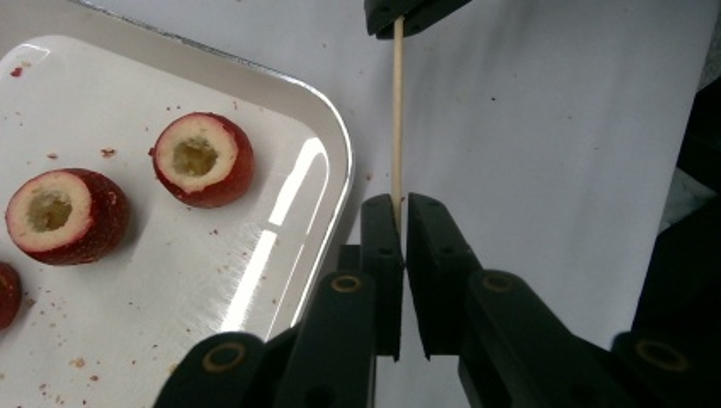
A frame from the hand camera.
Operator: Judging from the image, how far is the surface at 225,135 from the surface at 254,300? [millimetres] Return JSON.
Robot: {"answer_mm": 57}
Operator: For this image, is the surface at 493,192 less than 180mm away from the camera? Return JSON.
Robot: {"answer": true}
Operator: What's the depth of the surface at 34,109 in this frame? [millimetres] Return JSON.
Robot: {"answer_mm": 136}
